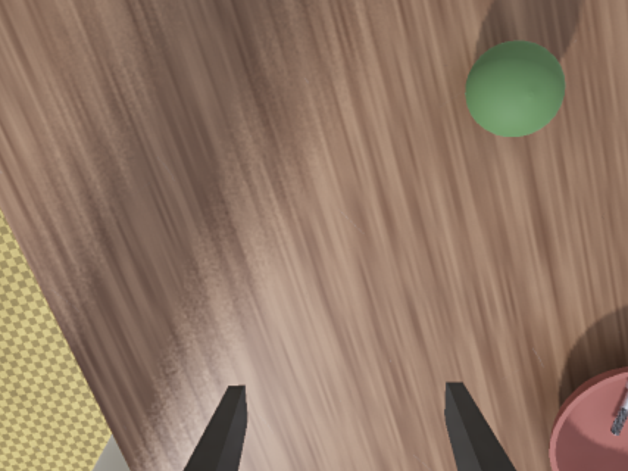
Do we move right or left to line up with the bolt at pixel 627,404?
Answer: right
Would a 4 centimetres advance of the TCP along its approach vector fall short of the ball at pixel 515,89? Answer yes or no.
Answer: yes
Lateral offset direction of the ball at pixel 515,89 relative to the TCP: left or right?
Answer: right
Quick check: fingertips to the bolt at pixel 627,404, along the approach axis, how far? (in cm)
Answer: approx. 13.0 centimetres
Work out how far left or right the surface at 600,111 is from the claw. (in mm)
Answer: right 121 millimetres
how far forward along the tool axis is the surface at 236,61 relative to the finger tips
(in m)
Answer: approx. 0.138 metres
